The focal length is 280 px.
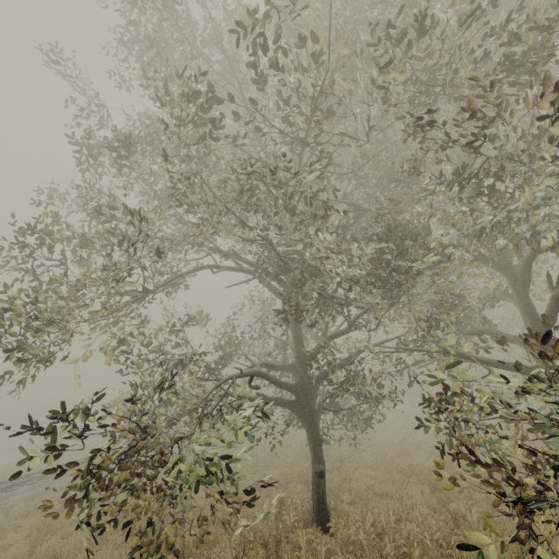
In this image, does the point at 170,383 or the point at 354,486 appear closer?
the point at 170,383

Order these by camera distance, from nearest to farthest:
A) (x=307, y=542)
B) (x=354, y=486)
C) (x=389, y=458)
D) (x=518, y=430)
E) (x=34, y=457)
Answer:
(x=518, y=430) → (x=34, y=457) → (x=307, y=542) → (x=354, y=486) → (x=389, y=458)

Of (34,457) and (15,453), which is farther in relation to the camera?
(15,453)

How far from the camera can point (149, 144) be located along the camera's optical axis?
7.75 meters

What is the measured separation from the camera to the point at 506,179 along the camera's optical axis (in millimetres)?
3713

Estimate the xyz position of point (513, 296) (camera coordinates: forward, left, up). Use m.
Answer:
(6.87, -5.74, -0.42)

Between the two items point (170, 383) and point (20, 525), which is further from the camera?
point (20, 525)

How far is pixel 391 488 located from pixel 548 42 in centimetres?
1101

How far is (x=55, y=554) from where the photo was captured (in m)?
7.63

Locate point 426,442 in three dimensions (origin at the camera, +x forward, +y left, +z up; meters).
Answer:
(16.27, -8.56, -9.48)

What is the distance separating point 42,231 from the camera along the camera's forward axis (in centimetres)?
652

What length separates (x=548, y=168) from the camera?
403 cm

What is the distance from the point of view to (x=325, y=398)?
30.3ft

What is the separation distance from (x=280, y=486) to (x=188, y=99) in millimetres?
12758

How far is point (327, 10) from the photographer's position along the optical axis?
8984 mm

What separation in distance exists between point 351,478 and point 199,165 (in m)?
12.6

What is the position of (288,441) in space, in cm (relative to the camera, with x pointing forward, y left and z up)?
(2131, -70, -1235)

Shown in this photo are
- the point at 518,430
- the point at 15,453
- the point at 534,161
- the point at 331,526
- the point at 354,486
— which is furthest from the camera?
the point at 15,453

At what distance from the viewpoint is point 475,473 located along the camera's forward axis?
3.80 metres

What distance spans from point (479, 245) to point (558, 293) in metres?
1.87

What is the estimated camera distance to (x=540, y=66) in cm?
425

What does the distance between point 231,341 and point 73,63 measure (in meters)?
9.74
